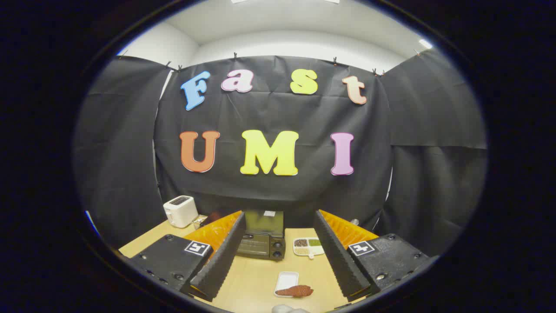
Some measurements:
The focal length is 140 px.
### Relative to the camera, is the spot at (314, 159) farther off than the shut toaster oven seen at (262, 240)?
yes

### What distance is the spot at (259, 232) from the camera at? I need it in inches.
Approximately 17.0 in.

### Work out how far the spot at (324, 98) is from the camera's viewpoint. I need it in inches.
Its depth is about 32.6 in.

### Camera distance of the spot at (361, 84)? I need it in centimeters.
It's 76.8 cm away.

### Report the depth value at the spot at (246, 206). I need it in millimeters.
Roughly 809 mm from the viewpoint.

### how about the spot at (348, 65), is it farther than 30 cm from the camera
yes

